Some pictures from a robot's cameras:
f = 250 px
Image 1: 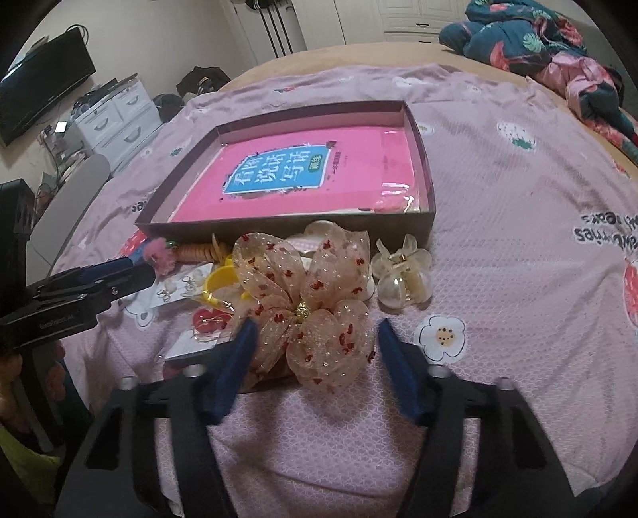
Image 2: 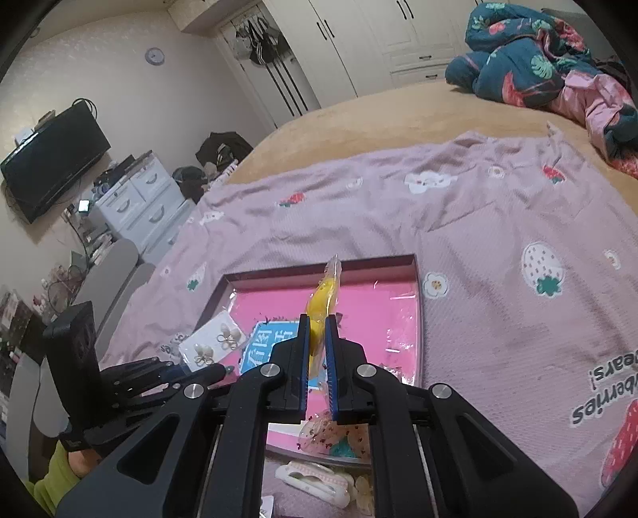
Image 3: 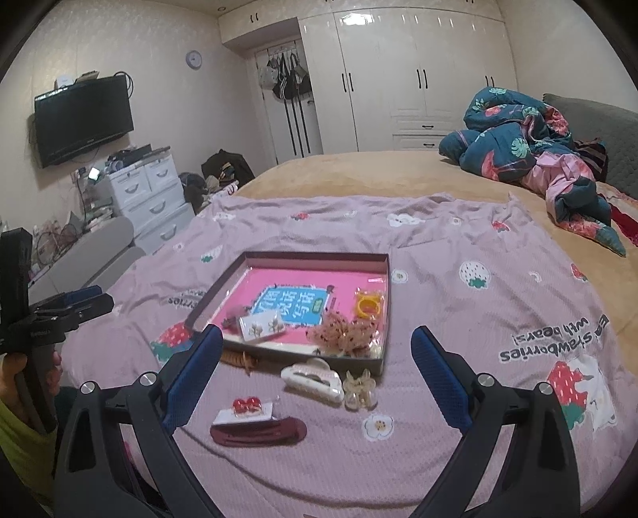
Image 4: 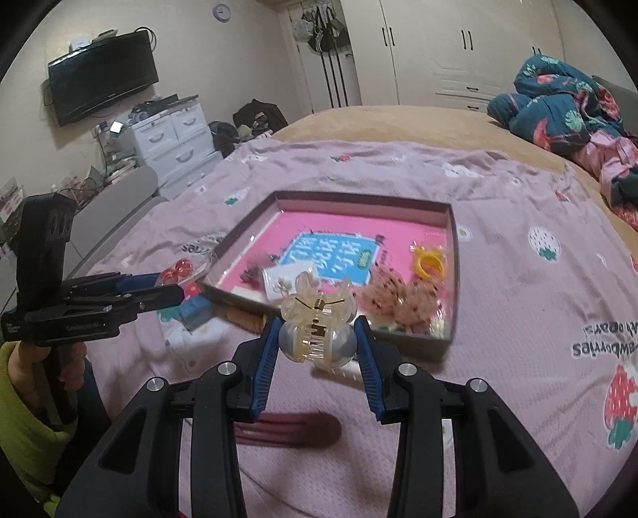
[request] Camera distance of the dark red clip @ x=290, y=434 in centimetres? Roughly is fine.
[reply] 16
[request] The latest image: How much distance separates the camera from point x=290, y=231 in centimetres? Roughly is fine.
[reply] 39
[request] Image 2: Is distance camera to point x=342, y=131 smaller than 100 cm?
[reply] Yes.
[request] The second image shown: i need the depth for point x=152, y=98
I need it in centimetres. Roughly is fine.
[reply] 144
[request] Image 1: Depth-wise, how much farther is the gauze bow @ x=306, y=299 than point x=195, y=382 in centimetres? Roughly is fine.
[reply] 6
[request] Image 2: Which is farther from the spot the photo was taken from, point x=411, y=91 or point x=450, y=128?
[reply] point x=411, y=91
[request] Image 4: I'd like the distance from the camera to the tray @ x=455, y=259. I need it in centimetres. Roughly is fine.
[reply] 24
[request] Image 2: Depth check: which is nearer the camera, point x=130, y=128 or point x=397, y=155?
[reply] point x=397, y=155
